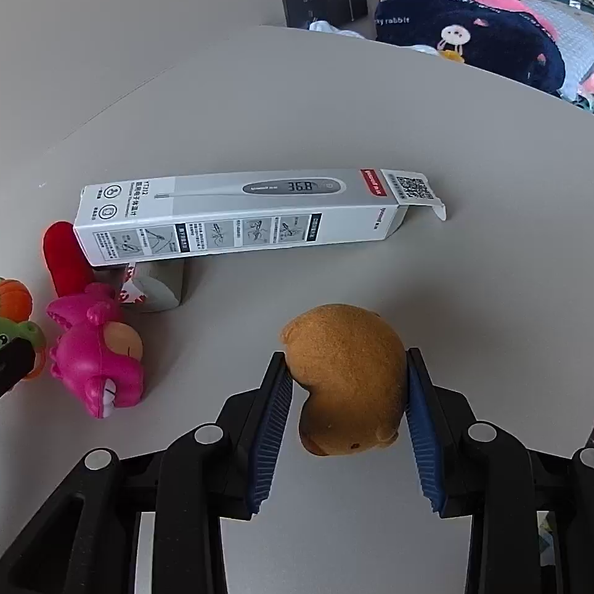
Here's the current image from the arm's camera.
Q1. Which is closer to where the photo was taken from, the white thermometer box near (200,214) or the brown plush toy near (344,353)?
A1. The brown plush toy.

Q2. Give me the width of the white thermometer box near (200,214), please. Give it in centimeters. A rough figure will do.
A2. 3 centimeters.

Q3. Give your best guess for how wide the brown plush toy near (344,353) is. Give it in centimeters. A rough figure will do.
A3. 3 centimeters.

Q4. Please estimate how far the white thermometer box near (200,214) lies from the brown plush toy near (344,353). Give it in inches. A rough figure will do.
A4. 3 inches.

